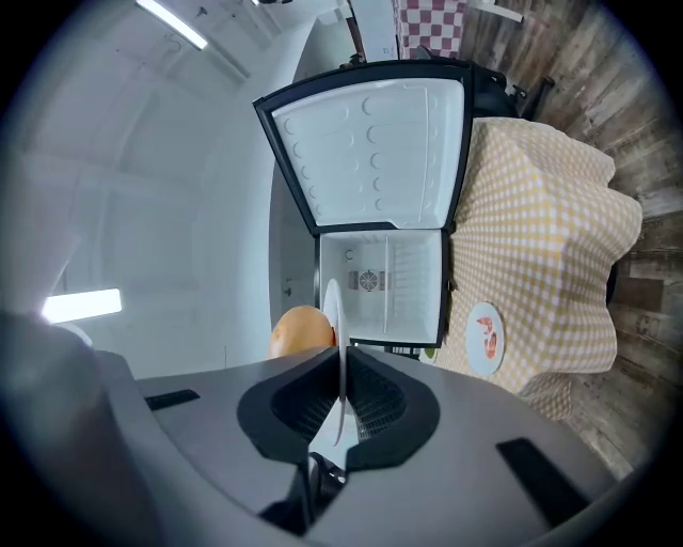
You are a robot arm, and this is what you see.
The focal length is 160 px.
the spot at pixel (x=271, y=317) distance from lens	164.3 centimetres
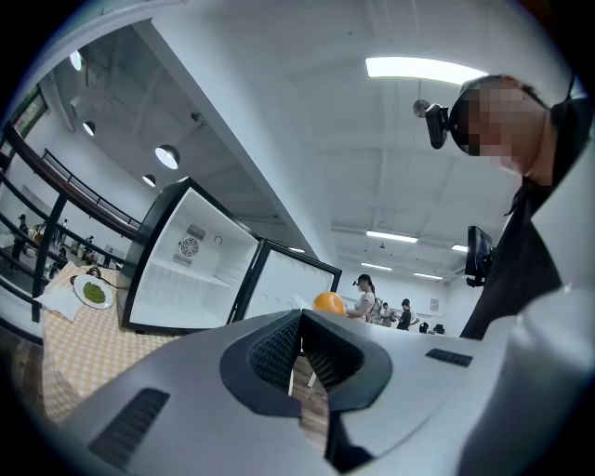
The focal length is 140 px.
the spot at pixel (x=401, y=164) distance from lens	219.4 centimetres
